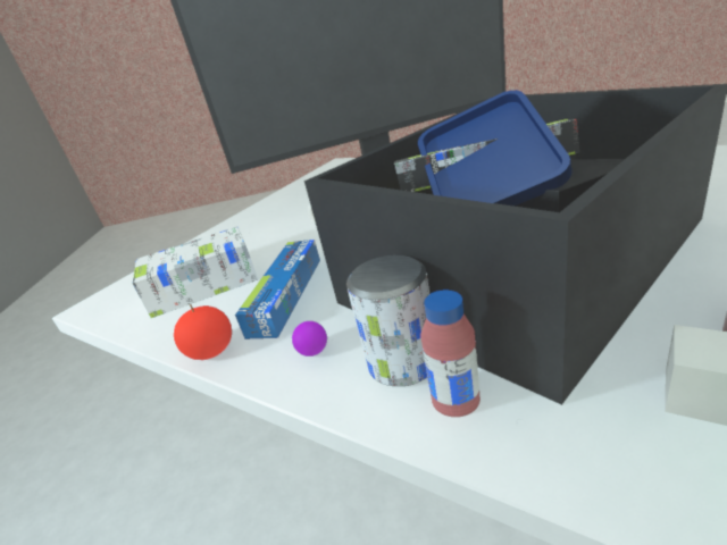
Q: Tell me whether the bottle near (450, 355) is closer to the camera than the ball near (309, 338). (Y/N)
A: Y
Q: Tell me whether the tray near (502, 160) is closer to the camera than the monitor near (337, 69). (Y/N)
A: Y
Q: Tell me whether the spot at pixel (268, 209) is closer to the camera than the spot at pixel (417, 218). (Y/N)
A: N
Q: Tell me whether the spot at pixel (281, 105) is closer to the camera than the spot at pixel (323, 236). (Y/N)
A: N
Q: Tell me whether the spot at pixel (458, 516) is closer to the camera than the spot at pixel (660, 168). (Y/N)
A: N
